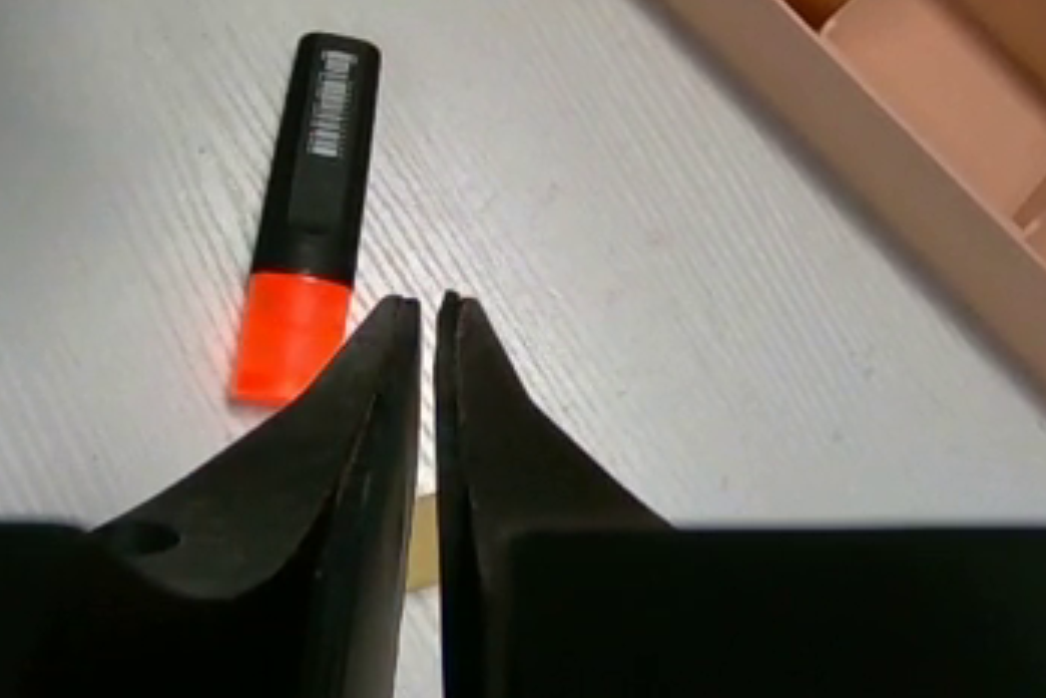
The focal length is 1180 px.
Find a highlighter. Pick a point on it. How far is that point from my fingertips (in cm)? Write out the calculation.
Where the fingertips would meet: pixel (428, 326), depth ≈ 14.9 cm
Highlighter: pixel (302, 260), depth ≈ 30.8 cm
Forward = object depth − fingertip depth = 30.8 − 14.9 = 15.9 cm
Right of the fingertips ≈ -4.0 cm
Down from the fingertips ≈ 0.0 cm
Distance = √(forward² + right² + down²) = √(15.9² + (-4.0)² + 0.0²) = 16.4 cm
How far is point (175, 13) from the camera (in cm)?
33.9
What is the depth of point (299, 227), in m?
0.311
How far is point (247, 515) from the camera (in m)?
0.081
